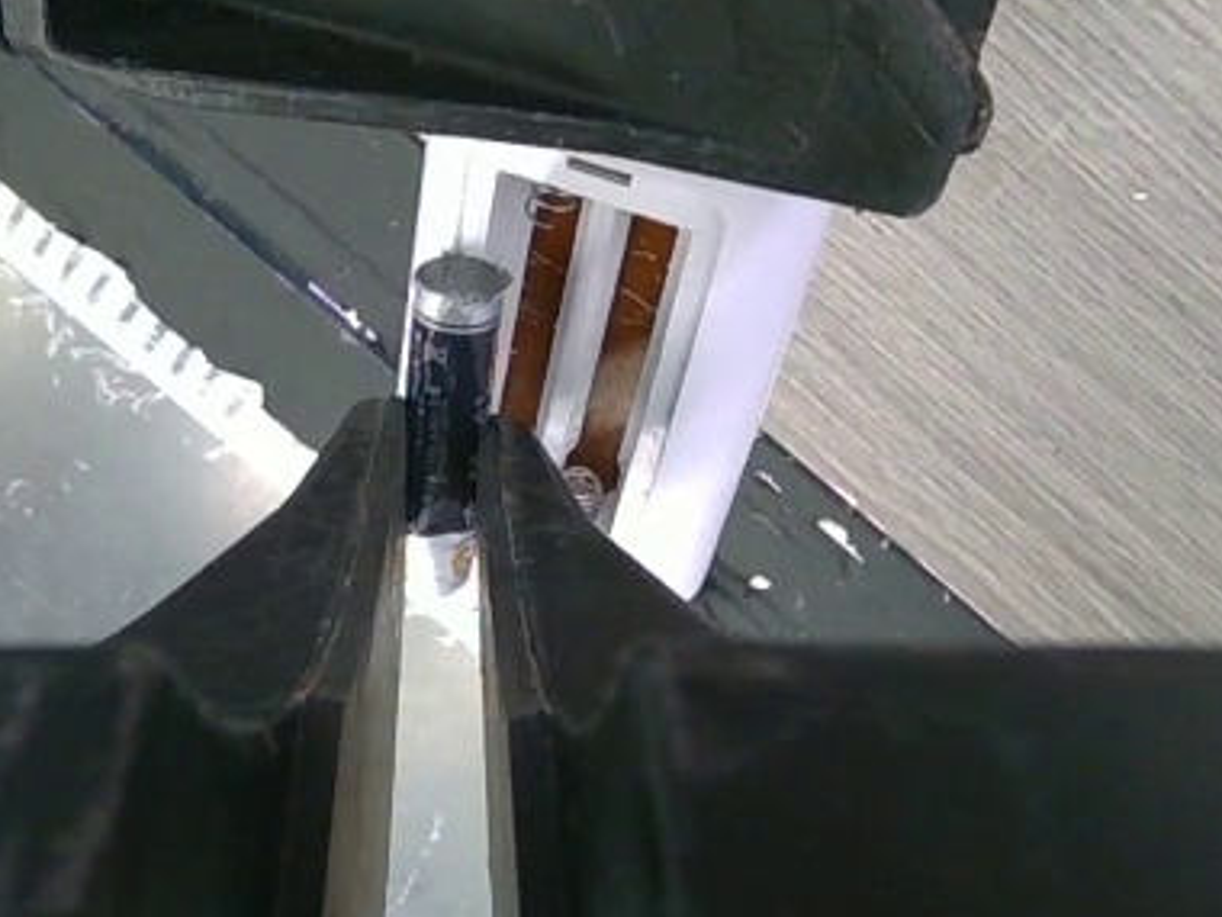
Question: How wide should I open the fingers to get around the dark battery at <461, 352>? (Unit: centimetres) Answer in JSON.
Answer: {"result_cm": 1.0}

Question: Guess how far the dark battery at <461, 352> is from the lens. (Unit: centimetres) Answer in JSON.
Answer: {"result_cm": 13.6}

